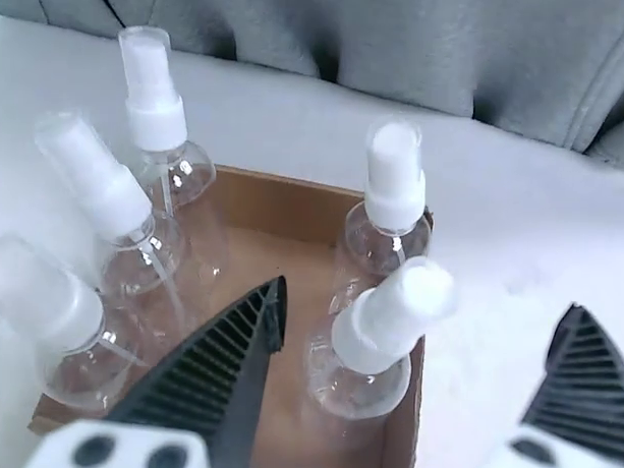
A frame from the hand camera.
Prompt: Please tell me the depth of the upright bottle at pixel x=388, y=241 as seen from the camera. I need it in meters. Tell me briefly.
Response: Roughly 0.18 metres.

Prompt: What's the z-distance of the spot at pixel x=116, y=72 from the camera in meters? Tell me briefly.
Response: 0.40 metres, roughly.

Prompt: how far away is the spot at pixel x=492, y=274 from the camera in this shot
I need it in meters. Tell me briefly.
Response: Approximately 0.32 metres.

